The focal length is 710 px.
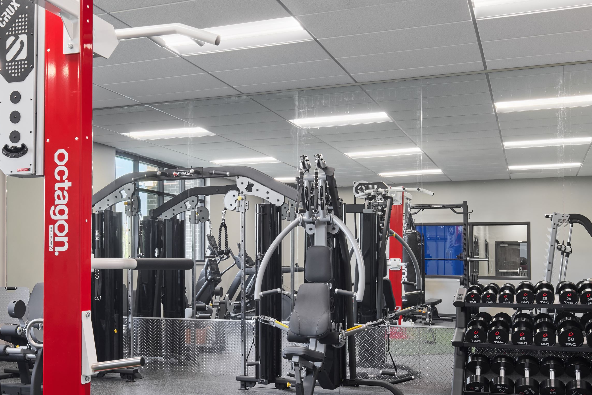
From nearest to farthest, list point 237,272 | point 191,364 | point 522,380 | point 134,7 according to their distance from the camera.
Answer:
point 134,7 → point 522,380 → point 191,364 → point 237,272

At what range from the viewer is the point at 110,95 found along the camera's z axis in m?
7.35

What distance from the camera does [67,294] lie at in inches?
100

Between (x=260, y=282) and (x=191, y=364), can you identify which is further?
(x=191, y=364)

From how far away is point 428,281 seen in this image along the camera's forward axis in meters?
7.81

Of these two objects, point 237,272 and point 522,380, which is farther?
point 237,272

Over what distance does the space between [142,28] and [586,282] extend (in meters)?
4.54

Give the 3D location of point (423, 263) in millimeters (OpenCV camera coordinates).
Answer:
(1327, 704, 7695)

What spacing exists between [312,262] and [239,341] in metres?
1.80

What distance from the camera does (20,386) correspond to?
5.63m

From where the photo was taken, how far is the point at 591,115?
714cm

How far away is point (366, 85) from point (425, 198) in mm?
1279

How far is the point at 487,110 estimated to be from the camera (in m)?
7.37

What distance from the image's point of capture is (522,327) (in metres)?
5.71

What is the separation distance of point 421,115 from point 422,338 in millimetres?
2229

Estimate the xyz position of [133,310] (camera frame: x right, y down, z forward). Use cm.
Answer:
(-170, 119, 725)

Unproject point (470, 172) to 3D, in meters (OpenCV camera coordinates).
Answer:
(1.73, -0.25, 7.37)

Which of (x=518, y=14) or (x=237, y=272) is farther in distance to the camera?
(x=237, y=272)

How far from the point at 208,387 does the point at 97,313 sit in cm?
131

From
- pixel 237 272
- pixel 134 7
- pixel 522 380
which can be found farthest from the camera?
pixel 237 272

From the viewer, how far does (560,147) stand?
724cm

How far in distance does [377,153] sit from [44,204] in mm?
5550

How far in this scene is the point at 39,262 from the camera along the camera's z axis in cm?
841
